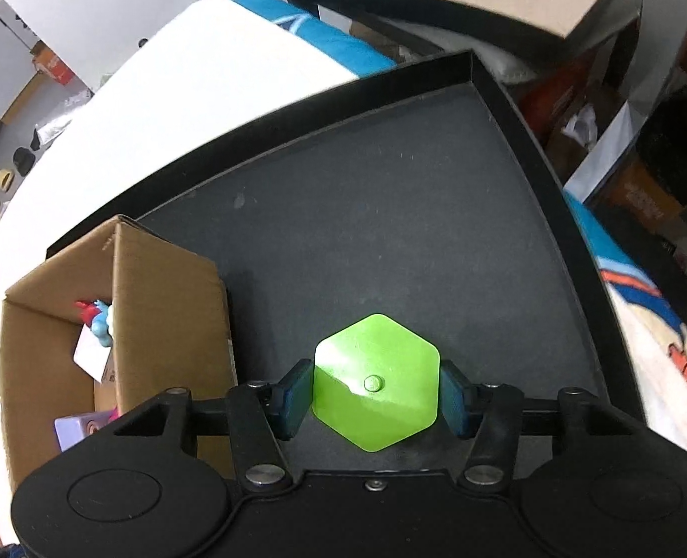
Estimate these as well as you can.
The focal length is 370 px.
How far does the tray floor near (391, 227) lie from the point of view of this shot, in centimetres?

22.1 centimetres

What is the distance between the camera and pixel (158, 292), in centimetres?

15.8 centimetres

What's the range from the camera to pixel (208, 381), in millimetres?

170 millimetres

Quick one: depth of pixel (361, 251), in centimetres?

22.1 centimetres

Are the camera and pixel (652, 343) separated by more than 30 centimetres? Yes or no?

no

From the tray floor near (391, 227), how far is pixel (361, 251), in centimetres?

2.3 centimetres

